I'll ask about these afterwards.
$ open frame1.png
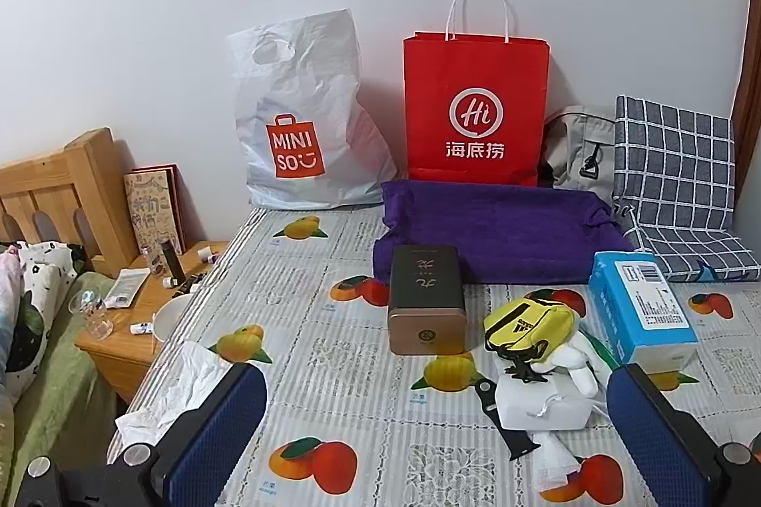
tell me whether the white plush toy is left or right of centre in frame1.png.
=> Right.
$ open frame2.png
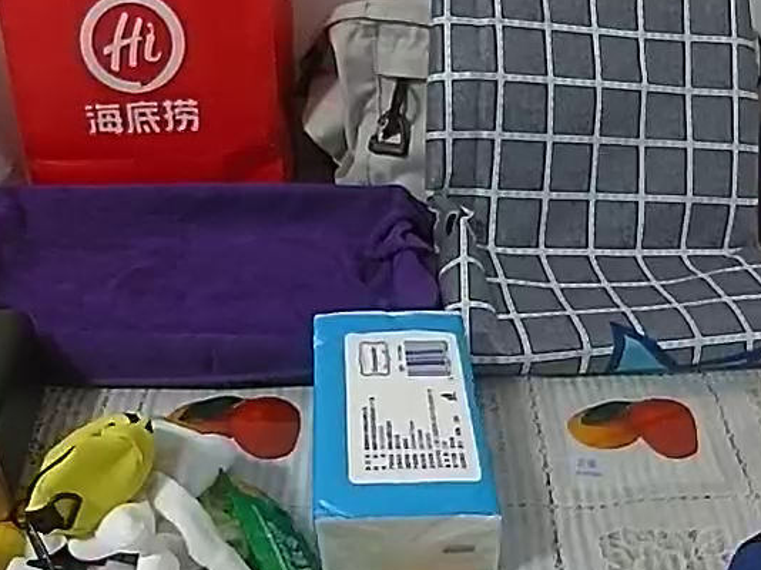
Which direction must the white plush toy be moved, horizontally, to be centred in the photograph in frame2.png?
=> Right.
